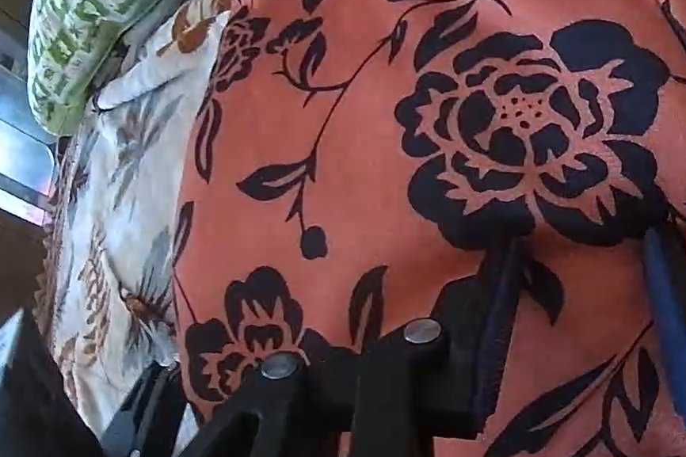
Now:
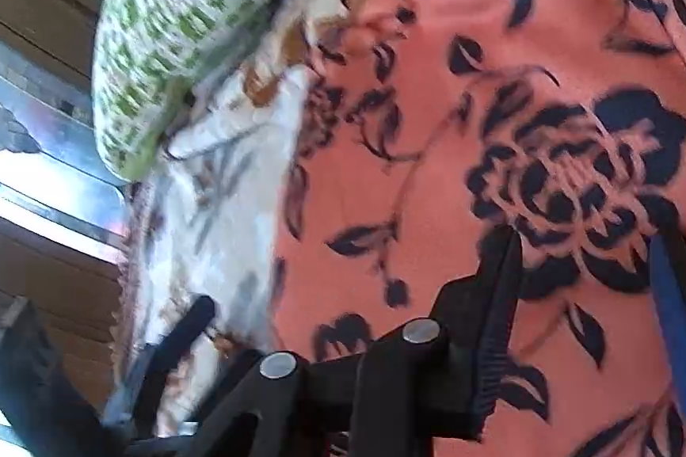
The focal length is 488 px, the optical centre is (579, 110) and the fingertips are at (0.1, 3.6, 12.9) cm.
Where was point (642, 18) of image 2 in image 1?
out of view
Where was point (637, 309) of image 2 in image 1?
[602, 262]
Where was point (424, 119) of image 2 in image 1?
[352, 48]
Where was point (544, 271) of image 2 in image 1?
[488, 216]
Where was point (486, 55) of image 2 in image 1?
out of view
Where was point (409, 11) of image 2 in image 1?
out of view
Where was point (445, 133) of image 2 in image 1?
[375, 62]
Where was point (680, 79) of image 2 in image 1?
[654, 18]
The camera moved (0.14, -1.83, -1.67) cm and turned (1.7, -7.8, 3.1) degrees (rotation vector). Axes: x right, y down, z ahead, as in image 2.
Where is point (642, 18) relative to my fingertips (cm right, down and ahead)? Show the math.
Same point in image 1: out of view, so can't triangulate
Estimated depth ~ 15.9 cm
Right of the camera = (x - centre x) * depth / focal length = (642 - 579) * 15.9 / 488 = 2.1 cm
Down from the camera = (y - centre y) * depth / focal length = (18 - 110) * 15.9 / 488 = -3.0 cm
From the fingertips = (right, down, depth) - fingertips = (2.1, -3.0, 15.9) - (0.1, 3.6, 12.9) = (2.0, -6.6, 3.0) cm
Between the fingers? no
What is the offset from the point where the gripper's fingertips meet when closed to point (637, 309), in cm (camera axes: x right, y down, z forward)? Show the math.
Same point in image 1: (602, 262)
Lens distortion: too large to triangulate
Estimated depth ~ 12.5 cm
Right of the camera ~ 1.6 cm
Down from the camera ~ 5.4 cm
From the fingertips = (right, down, depth) - fingertips = (1.6, 5.4, 12.5) - (0.1, 3.6, 12.9) = (1.5, 1.8, -0.4) cm
Between the fingers? maybe
